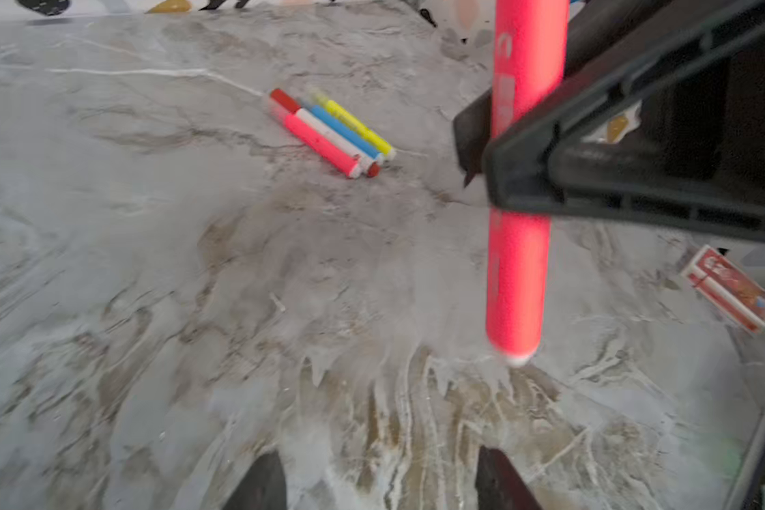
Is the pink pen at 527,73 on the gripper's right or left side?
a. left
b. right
b
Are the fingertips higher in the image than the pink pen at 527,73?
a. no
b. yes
a
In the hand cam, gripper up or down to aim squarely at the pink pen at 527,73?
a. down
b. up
b
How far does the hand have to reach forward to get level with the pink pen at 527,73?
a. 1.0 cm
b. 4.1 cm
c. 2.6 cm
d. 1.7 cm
b
